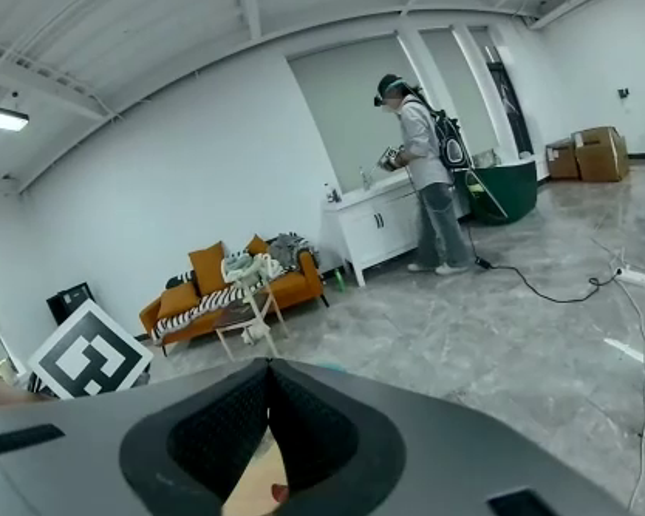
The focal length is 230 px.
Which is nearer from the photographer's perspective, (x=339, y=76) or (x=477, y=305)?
(x=477, y=305)

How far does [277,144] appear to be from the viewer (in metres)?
2.241

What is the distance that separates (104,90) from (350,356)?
133.70 inches

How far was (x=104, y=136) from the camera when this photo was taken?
1.771 m

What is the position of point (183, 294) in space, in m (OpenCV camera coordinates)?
(-1.346, 0.377, 2.001)

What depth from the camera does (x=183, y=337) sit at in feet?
6.039

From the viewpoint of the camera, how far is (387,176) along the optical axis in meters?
2.572

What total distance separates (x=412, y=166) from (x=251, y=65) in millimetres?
2035

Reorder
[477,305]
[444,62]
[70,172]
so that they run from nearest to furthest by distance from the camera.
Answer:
[477,305] → [70,172] → [444,62]

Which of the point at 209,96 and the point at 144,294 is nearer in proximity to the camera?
the point at 209,96

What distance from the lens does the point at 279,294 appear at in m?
1.878

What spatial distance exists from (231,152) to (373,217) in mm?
1581

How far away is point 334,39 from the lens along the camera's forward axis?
2118 mm

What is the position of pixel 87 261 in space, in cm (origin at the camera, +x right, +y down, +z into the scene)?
(-288.8, 8.8, 198.7)

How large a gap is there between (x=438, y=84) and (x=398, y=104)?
1.643 meters

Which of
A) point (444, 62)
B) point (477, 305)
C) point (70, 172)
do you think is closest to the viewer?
point (477, 305)

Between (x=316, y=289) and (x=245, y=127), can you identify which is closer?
(x=316, y=289)

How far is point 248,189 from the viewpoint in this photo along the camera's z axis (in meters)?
2.272

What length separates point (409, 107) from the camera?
4.580 feet

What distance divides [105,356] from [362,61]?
3.328m

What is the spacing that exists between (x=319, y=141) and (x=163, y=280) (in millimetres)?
2361

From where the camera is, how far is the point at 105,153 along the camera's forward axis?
1821mm

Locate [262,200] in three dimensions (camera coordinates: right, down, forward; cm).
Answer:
(-61.8, -61.0, 232.4)
